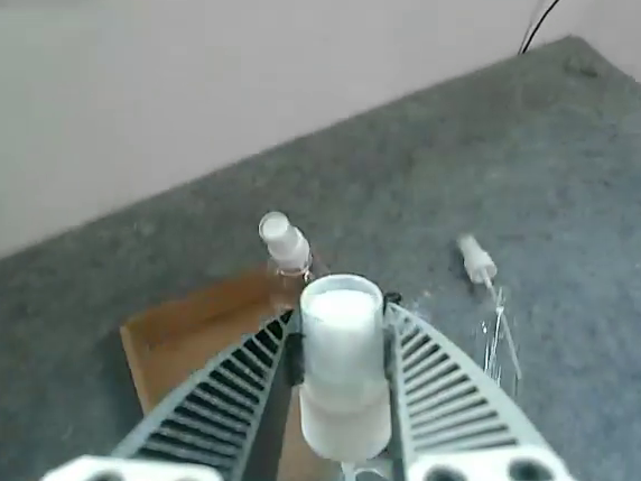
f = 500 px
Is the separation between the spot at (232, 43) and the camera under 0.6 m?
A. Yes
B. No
A
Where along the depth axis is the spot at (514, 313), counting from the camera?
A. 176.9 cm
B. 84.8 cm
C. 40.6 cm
C
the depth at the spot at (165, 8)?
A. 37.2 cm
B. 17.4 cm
A
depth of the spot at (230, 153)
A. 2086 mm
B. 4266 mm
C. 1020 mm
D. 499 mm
D
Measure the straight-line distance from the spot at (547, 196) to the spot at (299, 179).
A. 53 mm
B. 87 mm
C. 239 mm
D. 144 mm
C
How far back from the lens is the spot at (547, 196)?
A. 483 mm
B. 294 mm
A
